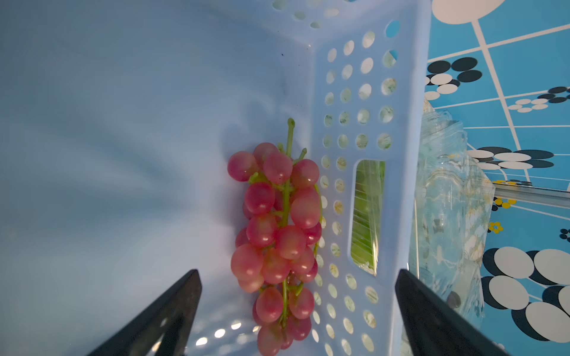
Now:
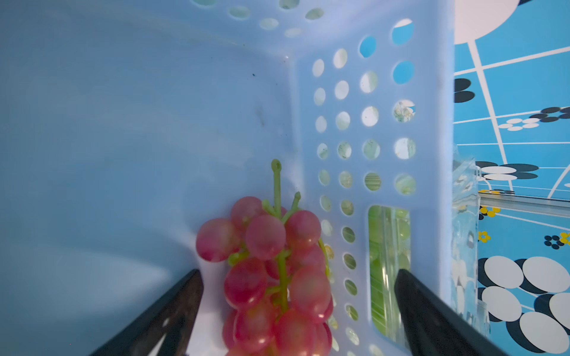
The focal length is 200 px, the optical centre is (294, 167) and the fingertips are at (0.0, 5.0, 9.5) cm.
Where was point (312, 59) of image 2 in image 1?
[328, 48]
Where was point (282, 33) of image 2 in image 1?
[307, 25]
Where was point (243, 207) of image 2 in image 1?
[263, 149]
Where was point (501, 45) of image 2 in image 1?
[501, 24]
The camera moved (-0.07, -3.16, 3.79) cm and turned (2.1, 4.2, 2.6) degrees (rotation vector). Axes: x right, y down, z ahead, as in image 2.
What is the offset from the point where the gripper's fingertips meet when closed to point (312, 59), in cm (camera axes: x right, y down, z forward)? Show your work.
Same point in image 1: (328, 48)
Lens distortion: small, but non-square pixels can throw off triangulation
Depth by eye ≈ 11.7 cm
Right of the camera ≈ 1.0 cm
Down from the camera ≈ -5.9 cm
Offset = (right, down, depth) − fingertips = (1.0, -5.9, 11.7) − (0.0, 5.0, 9.5) = (1.0, -10.9, 2.2) cm
Is that point where the fingertips would close? no
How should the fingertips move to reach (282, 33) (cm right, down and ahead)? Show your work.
Same point in image 1: (307, 25)
Lens distortion: small, but non-square pixels can throw off triangulation
Depth by eye ≈ 10.1 cm
Right of the camera ≈ -0.6 cm
Down from the camera ≈ -6.4 cm
Offset = (right, down, depth) − fingertips = (-0.6, -6.4, 10.1) − (0.0, 5.0, 9.5) = (-0.6, -11.4, 0.6) cm
Is that point where the fingertips would close? no
